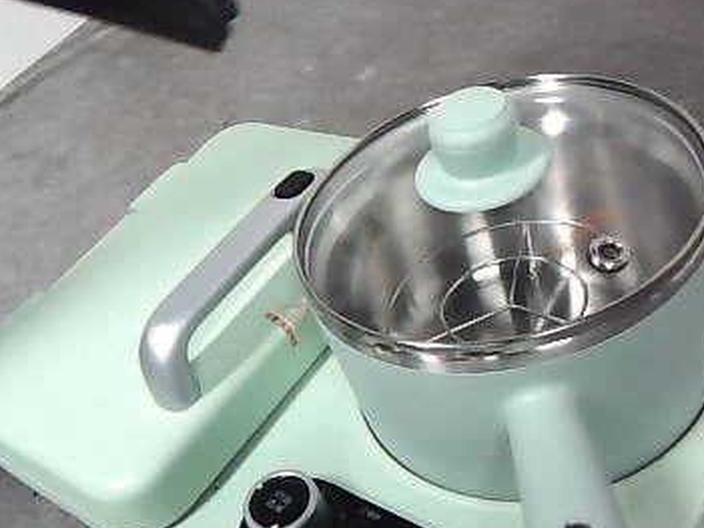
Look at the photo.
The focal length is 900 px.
Question: From this vantage point, how far off is pixel column 700, row 396?
Answer: 36.0cm

Question: From this vantage point, how far off is pixel column 223, row 268?
Answer: 40.4cm

Question: From this vantage point, how far off is pixel column 201, row 127?
Answer: 77.0cm

